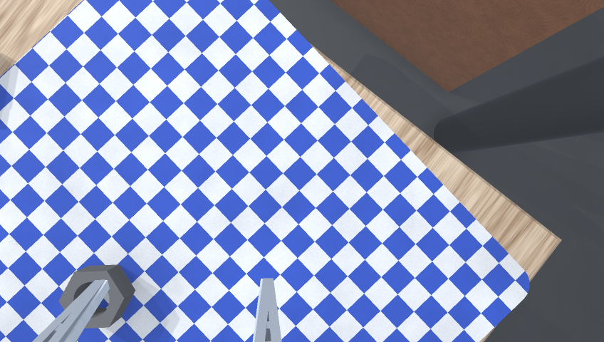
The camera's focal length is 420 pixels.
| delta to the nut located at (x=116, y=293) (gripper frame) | left: 2.2in, down: 1.8in, forward: 2.0in |
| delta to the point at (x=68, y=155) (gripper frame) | left: 3.7in, up: 0.8in, forward: 3.8in |
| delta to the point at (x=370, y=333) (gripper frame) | right: 3.6in, down: 3.2in, forward: 2.1in |
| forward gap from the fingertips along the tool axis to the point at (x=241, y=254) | 2.9in |
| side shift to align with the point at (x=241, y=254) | right: 0.5in |
